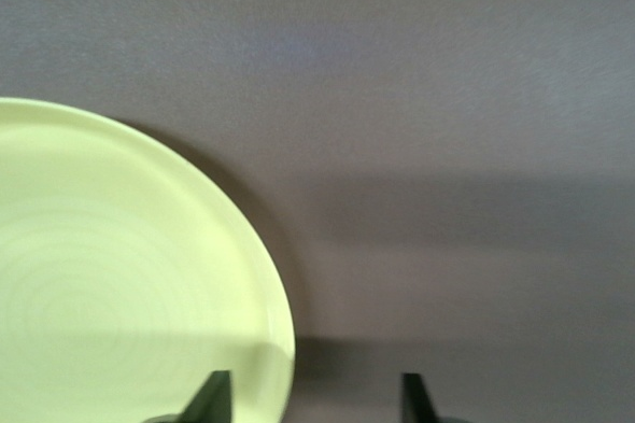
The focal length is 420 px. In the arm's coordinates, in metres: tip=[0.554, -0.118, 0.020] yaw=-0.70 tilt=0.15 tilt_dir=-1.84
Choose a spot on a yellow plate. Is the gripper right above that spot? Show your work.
Yellow plate: at (118, 295)
Spot straight below the gripper: (319, 360)
Error right in the picture ≈ -0.081 m
Error up in the picture ≈ 0.036 m
Picture right, in the arm's axes = (cos(yaw), sin(yaw)) = (cos(-0.70), sin(-0.70)) = (0.765, -0.644)
Picture up, in the arm's axes = (-sin(yaw), cos(yaw)) = (0.644, 0.765)
Move = error right × picture right + error up × picture up = -0.081 × (0.765, -0.644) + 0.036 × (0.644, 0.765) = (-0.039, 0.080) m
New position = tip + move = (0.554, -0.118) + (-0.039, 0.080) = (0.515, -0.038) m
Distance to move = √((-0.039)² + 0.080²) = 0.089 m
Lined up (within 0.02 m)? 0.089 ≥ 0.02, so no
